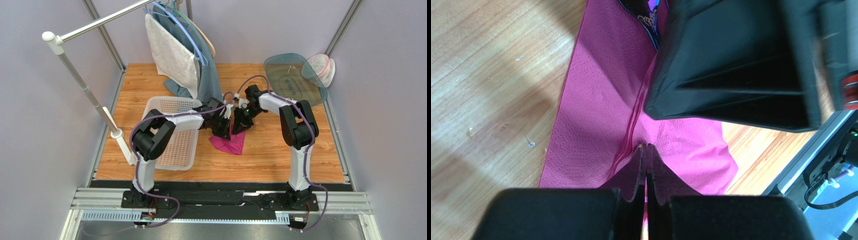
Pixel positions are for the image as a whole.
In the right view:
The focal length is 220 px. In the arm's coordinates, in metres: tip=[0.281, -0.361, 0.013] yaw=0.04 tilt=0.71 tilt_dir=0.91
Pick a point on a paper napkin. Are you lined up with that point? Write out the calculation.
Paper napkin: pixel (596, 110)
Going straight down, the gripper lands at: (643, 146)
Gap right in the picture: about -0.032 m
Gap up in the picture: about 0.031 m
Picture right, in the arm's axes = (cos(yaw), sin(yaw)) = (cos(0.04), sin(0.04)) = (0.999, 0.040)
Picture up, in the arm's axes = (-sin(yaw), cos(yaw)) = (-0.040, 0.999)
Move = gap right * picture right + gap up * picture up = -0.032 * (0.999, 0.040) + 0.031 * (-0.040, 0.999) = (-0.033, 0.030) m
New position = tip + move = (0.281, -0.361) + (-0.033, 0.030) = (0.248, -0.331) m
Distance to move = sqrt((-0.033)^2 + 0.030^2) = 0.045 m
Lined up (within 0.02 m)? 0.045 >= 0.02, so no
